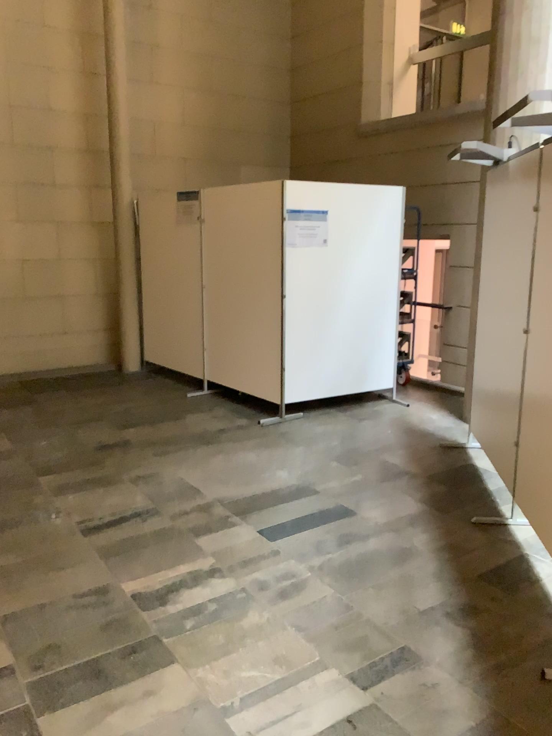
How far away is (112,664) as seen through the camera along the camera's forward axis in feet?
7.28

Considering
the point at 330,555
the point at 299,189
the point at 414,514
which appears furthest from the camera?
the point at 299,189

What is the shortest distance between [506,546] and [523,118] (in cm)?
200

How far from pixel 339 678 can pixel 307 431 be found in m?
2.72

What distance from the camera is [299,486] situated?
3.78 meters

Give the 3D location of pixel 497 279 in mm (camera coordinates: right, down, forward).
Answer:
(1263, -499, 3535)

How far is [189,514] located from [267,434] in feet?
4.66

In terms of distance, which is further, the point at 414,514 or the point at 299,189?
the point at 299,189

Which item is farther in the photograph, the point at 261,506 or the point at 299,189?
the point at 299,189

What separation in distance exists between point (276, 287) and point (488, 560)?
2.71m

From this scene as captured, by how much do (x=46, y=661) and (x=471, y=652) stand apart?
1560mm

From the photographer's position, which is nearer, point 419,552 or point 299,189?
point 419,552

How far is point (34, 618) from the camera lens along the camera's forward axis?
2.47 meters

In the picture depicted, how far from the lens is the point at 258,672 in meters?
2.18

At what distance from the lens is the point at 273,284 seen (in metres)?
4.95

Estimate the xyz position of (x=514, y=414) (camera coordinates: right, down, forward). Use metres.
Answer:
(1.28, 0.26, 3.33)

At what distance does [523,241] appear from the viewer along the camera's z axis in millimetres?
3291

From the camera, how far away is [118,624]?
96.1 inches

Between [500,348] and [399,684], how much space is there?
205 centimetres

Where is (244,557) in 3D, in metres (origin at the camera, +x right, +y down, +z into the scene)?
(-0.16, 0.92, 2.94)

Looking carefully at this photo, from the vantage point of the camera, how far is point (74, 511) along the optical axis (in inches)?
133

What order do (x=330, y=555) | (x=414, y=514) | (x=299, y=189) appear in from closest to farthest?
(x=330, y=555) < (x=414, y=514) < (x=299, y=189)

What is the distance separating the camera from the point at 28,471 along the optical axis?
3.93m
